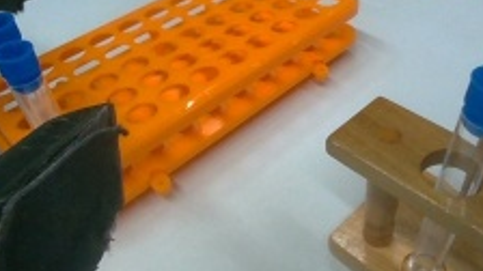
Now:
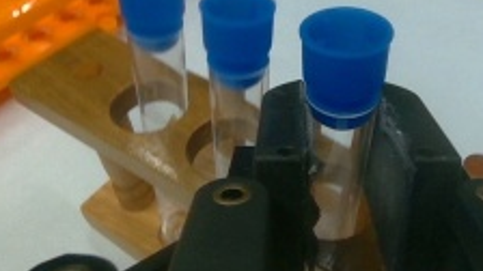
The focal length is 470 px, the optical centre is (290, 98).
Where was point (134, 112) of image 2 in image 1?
[433, 174]
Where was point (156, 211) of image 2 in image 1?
[397, 250]
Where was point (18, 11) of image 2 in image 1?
[264, 60]
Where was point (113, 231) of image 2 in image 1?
[360, 261]
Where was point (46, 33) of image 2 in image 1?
[272, 75]
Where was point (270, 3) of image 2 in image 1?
moved
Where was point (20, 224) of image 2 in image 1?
[270, 242]
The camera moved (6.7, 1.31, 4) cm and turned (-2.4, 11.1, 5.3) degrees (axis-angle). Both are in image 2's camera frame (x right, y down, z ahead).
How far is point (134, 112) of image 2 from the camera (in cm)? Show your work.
Match in image 1: (433, 174)
Lens distortion: small
Corrected for the turn = (433, 174) rotated by (2.4, -11.1, -5.3) degrees = (343, 143)
Parallax in x = 343 - 134 = 209 px
Pixels from centre = 343 - 290 = 53 px
Depth = (focal length * move right - pixels from centre * move ahead) / parallax = (470 * 6.7 - 53 * 4) / 209 = (3149 - 212) / 209 = 2937 / 209 = 14.1 cm
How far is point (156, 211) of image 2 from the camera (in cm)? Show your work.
Match in image 1: (397, 250)
Lens distortion: small
Corrected for the turn = (397, 250) rotated by (2.4, -11.1, -5.3) degrees = (316, 219)
Parallax in x = 316 - 156 = 160 px
Pixels from centre = 316 - 290 = 26 px
Depth = (focal length * move right - pixels from centre * move ahead) / parallax = (470 * 6.7 - 26 * 4) / 160 = (3149 - 104) / 160 = 3045 / 160 = 19.0 cm
